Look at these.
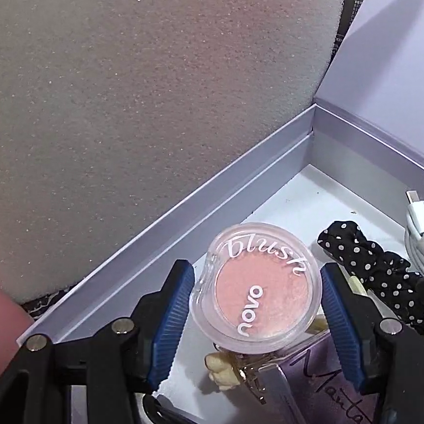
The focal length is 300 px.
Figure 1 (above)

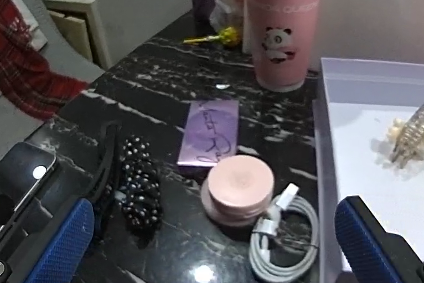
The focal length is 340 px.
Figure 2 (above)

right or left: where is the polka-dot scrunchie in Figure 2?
left
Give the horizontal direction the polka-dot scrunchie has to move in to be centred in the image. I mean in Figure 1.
left
